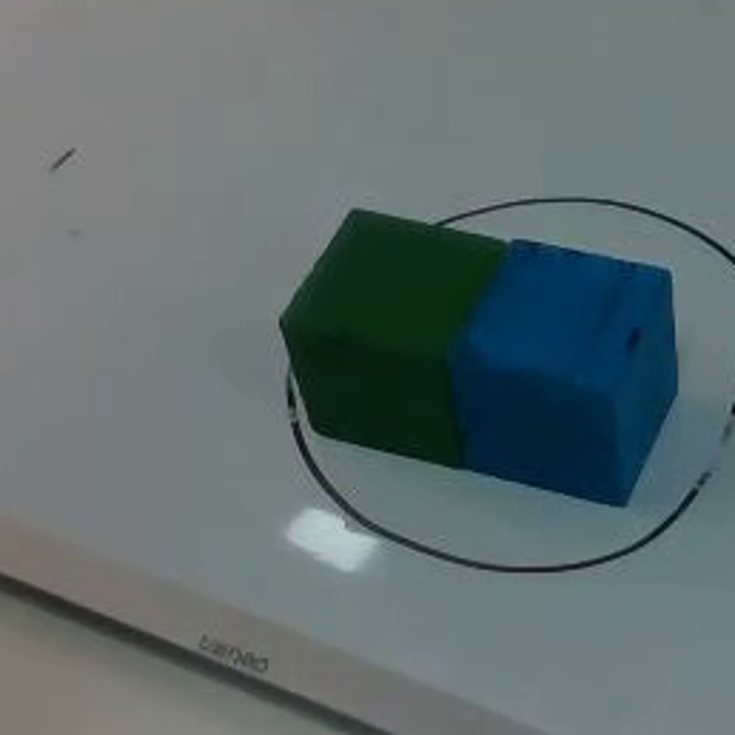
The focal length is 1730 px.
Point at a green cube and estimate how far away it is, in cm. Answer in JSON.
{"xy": [377, 320], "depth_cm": 47.1}
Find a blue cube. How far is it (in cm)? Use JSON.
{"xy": [565, 348], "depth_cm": 46.0}
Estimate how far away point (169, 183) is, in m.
0.593
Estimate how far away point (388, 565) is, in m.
0.481
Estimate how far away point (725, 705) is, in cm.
44.7
